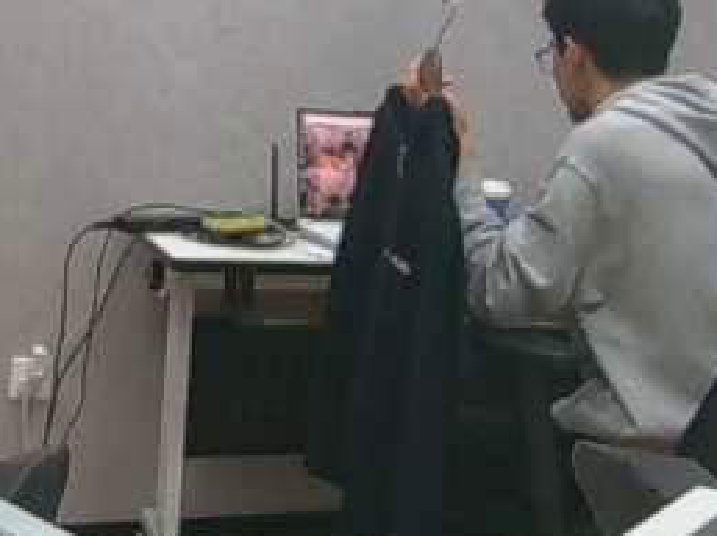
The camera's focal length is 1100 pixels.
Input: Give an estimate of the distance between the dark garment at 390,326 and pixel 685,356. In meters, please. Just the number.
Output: 0.41
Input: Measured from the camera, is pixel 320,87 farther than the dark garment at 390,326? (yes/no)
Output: Yes
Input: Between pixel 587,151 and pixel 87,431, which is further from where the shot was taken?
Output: pixel 87,431
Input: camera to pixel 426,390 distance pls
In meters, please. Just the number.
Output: 1.53
